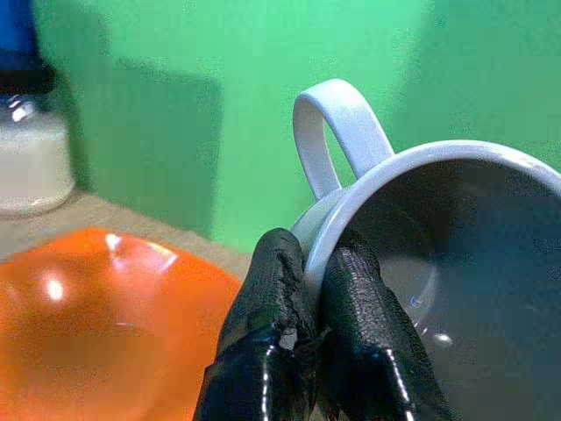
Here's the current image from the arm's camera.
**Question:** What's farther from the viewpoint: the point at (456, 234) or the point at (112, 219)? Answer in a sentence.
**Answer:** The point at (112, 219) is more distant.

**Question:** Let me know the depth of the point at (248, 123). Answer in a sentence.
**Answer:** I'd say 339 millimetres.

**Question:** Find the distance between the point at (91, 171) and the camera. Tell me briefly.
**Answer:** Roughly 434 millimetres.

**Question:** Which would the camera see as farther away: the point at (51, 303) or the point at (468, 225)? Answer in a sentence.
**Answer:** The point at (51, 303) is further.

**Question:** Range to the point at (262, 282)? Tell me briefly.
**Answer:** Depth: 67 millimetres.

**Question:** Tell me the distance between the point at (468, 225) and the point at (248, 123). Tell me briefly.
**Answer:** About 250 millimetres, straight-line.

